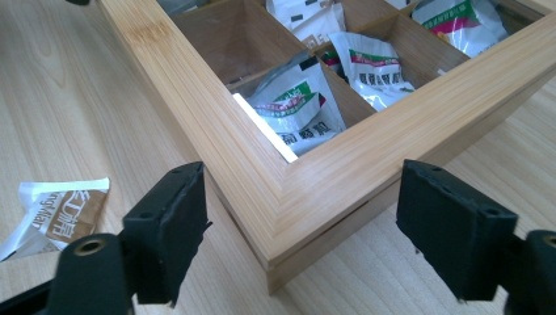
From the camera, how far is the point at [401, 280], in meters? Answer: Around 0.165 meters.
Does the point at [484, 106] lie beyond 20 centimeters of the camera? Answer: No
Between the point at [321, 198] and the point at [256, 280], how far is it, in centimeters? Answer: About 9.4 centimeters apart.
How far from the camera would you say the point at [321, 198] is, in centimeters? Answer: The depth is 9.5 centimeters.
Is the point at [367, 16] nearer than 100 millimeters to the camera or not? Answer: No
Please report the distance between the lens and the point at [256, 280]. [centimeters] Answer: It's about 16.5 centimeters away.
